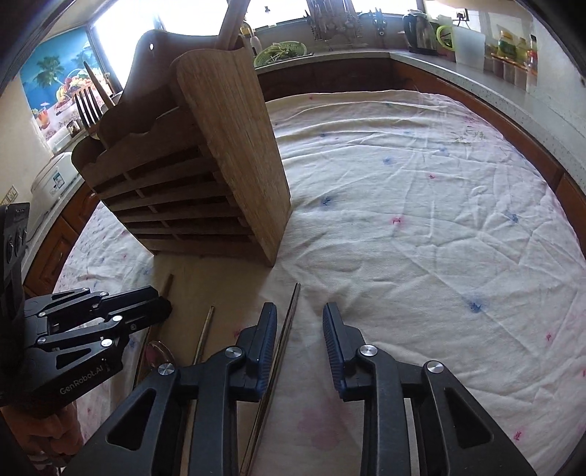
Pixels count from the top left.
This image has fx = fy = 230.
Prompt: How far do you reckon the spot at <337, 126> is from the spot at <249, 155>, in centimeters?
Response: ~19.8 cm.

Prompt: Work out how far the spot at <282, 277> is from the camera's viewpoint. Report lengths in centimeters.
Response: ~14.7 cm.

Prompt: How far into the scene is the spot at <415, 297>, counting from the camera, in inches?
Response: ~4.6 in.

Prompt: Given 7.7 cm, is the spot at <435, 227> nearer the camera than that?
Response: Nope.

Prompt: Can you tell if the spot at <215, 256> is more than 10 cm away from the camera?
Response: Yep.

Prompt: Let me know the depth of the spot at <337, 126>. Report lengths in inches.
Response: ~10.1 in.

